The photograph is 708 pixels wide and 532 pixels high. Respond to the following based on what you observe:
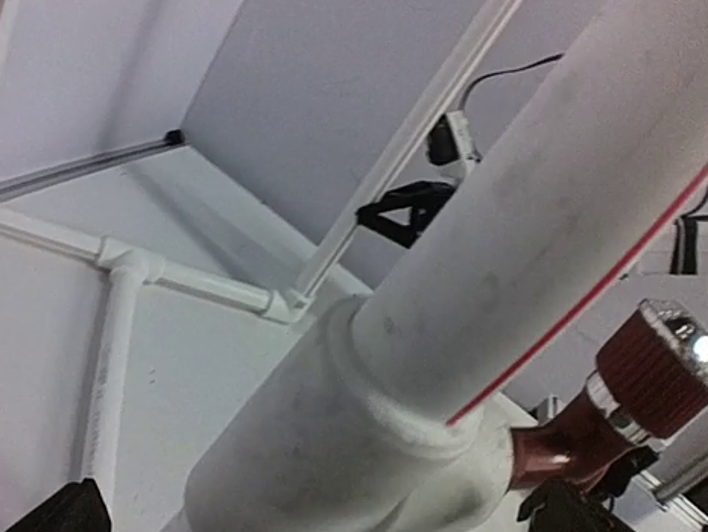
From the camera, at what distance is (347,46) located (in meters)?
0.698

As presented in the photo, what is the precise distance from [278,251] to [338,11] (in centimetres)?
35.8

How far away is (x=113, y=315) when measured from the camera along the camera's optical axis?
0.462 meters

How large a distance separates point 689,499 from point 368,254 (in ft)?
2.763

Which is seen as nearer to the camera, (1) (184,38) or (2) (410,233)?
(2) (410,233)

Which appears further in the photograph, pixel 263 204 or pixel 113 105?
pixel 263 204

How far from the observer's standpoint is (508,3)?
41.8 cm

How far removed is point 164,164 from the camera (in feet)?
2.357

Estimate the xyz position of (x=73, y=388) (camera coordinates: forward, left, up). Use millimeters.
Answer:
(383, 234, -105)

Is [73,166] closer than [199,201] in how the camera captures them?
Yes

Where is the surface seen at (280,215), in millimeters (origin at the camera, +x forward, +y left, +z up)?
(823, 118, 82)

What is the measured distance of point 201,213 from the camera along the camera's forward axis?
0.681 m

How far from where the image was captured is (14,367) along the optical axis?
359 mm

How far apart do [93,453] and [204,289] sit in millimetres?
243

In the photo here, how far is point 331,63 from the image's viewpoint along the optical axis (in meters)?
0.714

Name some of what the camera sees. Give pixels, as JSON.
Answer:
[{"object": "fitting", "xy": [353, 459]}, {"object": "brown faucet", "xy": [629, 386]}]

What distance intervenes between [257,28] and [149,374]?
54.9cm

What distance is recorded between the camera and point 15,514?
278 mm
